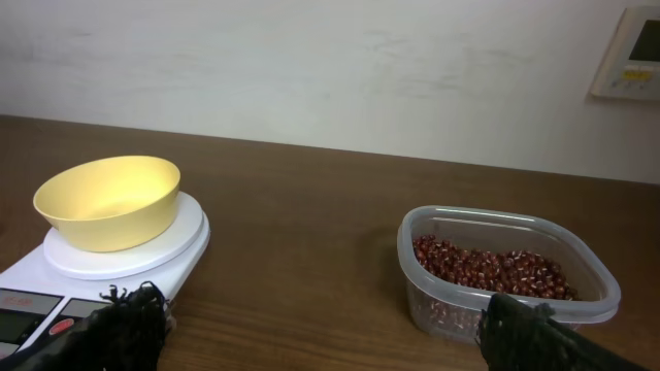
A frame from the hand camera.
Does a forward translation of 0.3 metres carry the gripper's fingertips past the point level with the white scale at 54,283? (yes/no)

yes

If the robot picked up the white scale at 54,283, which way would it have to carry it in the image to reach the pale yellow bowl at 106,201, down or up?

up

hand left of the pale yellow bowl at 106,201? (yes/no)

no

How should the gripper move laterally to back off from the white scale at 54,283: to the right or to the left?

right

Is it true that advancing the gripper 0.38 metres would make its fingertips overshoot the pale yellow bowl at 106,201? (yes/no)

yes

